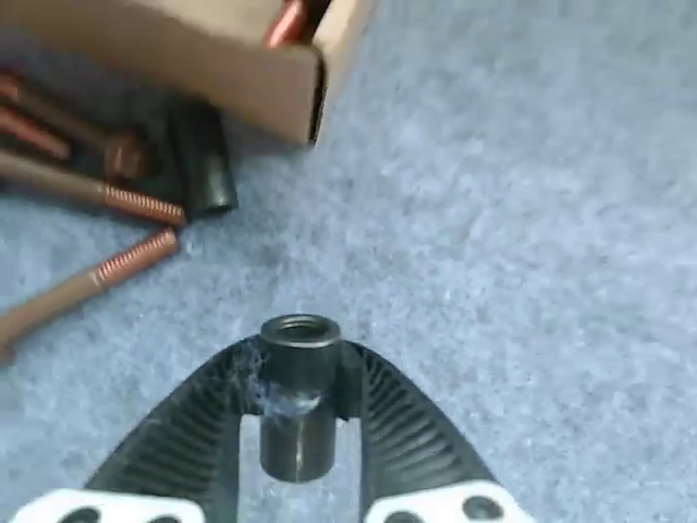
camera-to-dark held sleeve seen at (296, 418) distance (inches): 4
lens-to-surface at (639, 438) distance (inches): 7
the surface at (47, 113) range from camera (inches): 7
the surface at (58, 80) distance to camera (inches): 7
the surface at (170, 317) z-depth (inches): 7
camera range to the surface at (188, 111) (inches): 6
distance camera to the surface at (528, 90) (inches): 7
